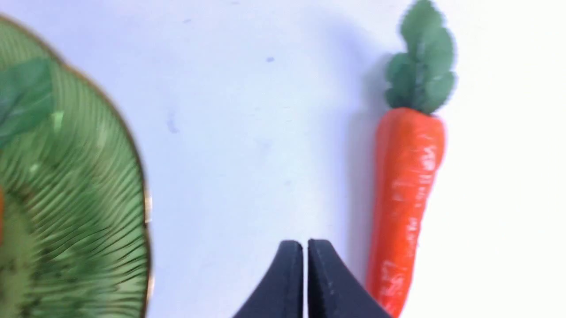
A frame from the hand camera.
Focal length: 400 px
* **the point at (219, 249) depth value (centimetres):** 23
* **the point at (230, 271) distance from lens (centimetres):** 22
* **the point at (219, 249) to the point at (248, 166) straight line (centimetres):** 5
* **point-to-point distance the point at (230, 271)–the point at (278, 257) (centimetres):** 13
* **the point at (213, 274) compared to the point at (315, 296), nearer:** point at (315, 296)
